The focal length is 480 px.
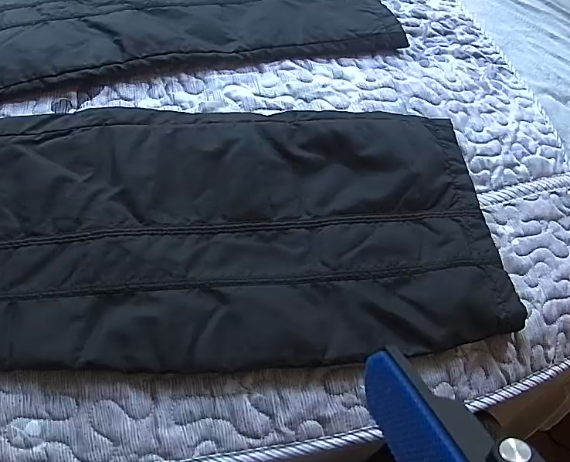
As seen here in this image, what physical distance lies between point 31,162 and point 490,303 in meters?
0.360

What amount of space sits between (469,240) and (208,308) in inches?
8.43

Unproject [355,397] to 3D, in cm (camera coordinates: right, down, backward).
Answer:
(4.9, 10.6, -29.3)

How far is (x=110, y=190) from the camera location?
310 millimetres

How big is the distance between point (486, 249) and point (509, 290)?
0.038 m

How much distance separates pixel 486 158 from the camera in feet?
1.393

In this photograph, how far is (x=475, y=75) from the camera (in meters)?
0.485

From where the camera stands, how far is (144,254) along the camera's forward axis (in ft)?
0.986

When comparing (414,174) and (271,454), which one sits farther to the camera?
(414,174)

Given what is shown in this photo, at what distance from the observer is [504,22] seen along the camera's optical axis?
23.05 inches

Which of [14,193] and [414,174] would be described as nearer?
[14,193]

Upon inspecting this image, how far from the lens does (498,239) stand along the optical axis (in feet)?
1.264

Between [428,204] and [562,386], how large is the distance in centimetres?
20.8

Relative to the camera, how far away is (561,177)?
0.437 metres

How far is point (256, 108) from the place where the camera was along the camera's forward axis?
0.394 metres

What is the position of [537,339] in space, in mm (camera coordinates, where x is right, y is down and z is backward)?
(210, 86, -340)

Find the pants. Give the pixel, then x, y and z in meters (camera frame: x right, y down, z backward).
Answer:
[75, 217], at (-0.141, -0.009, -0.298)

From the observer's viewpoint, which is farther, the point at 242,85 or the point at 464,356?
the point at 242,85
